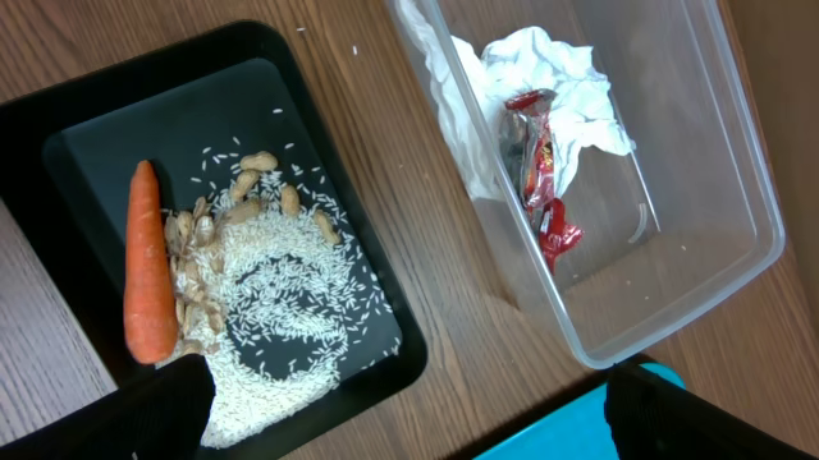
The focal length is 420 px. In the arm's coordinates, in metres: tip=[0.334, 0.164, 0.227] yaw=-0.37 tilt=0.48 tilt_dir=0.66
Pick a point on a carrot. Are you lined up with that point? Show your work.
Carrot: pixel (151, 326)
Going straight down, the gripper lands at: (332, 261)
Gap right in the picture ~ -0.119 m
Gap up in the picture ~ -0.036 m
Picture right, in the arm's axes = (cos(yaw), sin(yaw)) = (cos(-0.37), sin(-0.37)) = (0.932, -0.362)
Picture up, in the arm's axes = (-sin(yaw), cos(yaw)) = (0.362, 0.932)
Move = gap right * picture right + gap up * picture up = -0.119 * (0.932, -0.362) + (-0.036) * (0.362, 0.932) = (-0.124, 0.010) m
New position = tip + move = (0.334, 0.164) + (-0.124, 0.010) = (0.210, 0.174) m
Distance to move = sqrt((-0.124)**2 + 0.010**2) = 0.124 m
Lined up (within 0.02 m)? 0.124 >= 0.02, so no
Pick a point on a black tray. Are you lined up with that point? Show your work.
Black tray: pixel (72, 222)
Going straight down, the gripper lands at: (332, 261)
Gap right in the picture ~ -0.172 m
Gap up in the picture ~ 0.030 m
Picture right, in the arm's axes = (cos(yaw), sin(yaw)) = (cos(-0.37), sin(-0.37)) = (0.932, -0.362)
Picture up, in the arm's axes = (-sin(yaw), cos(yaw)) = (0.362, 0.932)
Move = gap right * picture right + gap up * picture up = -0.172 * (0.932, -0.362) + 0.030 * (0.362, 0.932) = (-0.149, 0.090) m
New position = tip + move = (0.334, 0.164) + (-0.149, 0.090) = (0.185, 0.254) m
Distance to move = sqrt((-0.149)**2 + 0.090**2) = 0.174 m
Lined up (within 0.02 m)? 0.174 >= 0.02, so no
